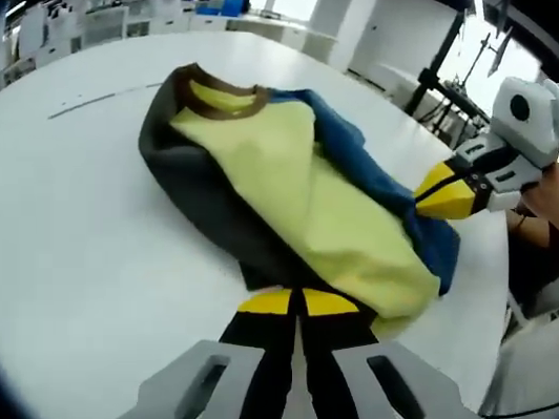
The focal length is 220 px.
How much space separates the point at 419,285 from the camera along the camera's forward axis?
0.393ft

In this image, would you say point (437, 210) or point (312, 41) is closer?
point (437, 210)

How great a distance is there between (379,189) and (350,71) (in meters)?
4.966

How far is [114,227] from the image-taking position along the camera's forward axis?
5.00 inches

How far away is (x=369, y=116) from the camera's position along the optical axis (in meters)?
0.368

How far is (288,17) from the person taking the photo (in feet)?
11.714

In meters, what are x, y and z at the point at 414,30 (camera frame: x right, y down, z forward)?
(2.452, -3.320, 2.556)

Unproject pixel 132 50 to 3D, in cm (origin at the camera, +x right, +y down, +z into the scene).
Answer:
(-40.1, -40.5, 37.8)

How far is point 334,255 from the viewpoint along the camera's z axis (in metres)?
0.120

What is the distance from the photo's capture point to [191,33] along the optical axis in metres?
0.591

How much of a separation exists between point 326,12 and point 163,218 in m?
4.464

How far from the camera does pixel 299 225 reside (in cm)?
13.3

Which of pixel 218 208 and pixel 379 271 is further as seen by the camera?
pixel 218 208

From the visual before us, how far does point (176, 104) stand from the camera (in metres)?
0.194

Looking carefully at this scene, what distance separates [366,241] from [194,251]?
0.356 ft

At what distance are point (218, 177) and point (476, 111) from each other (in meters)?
0.691

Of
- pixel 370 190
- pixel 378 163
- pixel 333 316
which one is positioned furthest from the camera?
pixel 378 163
